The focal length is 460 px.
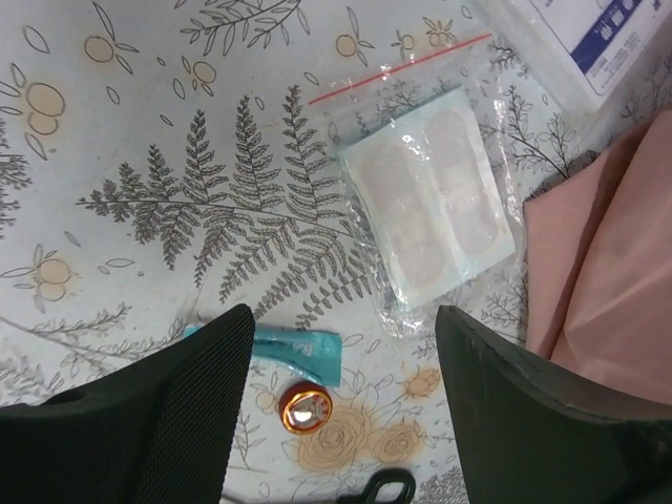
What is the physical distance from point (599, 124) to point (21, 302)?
10.89 inches

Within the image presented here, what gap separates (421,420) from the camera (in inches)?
10.08

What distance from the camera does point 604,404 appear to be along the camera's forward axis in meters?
0.065

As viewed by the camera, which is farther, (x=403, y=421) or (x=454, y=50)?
(x=403, y=421)

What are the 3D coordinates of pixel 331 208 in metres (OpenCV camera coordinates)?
(-0.002, -0.019, 0.197)

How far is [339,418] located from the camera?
0.234 metres

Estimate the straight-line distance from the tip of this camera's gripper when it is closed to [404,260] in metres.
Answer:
0.069

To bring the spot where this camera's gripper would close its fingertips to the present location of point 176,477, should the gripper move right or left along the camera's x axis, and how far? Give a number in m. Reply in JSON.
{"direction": "left", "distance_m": 0.032}

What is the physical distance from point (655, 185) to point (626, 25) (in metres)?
0.073

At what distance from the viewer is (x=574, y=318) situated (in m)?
0.235

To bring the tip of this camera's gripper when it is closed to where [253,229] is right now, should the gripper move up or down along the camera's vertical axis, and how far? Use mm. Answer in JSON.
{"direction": "up", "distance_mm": 29}

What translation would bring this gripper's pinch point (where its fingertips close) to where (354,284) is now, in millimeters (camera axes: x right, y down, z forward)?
(6, -5, 64)

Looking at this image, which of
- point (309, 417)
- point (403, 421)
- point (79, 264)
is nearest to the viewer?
point (79, 264)

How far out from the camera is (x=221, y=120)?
17.1 cm

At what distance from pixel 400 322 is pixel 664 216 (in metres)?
0.133

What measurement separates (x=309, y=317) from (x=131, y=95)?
0.115 meters

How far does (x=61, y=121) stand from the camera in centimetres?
15.4

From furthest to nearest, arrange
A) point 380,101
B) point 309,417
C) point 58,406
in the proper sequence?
point 309,417
point 380,101
point 58,406

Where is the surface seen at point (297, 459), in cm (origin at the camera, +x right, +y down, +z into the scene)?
(-2.0, 10.7, 23.3)

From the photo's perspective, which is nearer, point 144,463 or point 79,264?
point 144,463

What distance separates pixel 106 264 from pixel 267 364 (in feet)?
0.267

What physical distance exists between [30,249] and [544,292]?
23.7 centimetres

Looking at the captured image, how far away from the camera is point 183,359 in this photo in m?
0.094

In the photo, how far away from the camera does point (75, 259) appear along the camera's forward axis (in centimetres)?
16.8

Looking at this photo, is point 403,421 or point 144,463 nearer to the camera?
point 144,463

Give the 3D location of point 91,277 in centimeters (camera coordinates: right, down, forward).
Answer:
(-9.2, 1.0, 17.2)

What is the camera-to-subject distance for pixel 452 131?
20.1 cm
